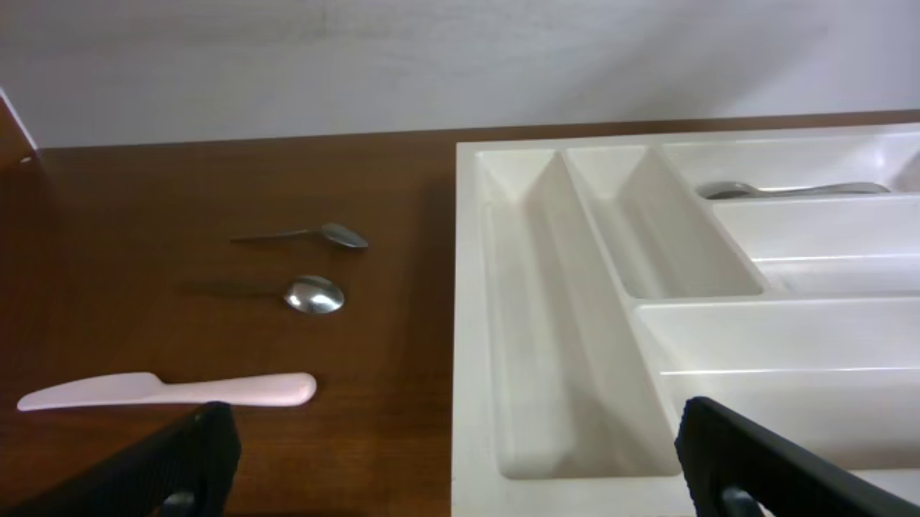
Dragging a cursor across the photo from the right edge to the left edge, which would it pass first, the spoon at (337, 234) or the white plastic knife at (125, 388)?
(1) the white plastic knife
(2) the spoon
(2)

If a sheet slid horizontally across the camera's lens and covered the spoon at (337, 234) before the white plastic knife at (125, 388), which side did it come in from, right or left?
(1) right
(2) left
(1)

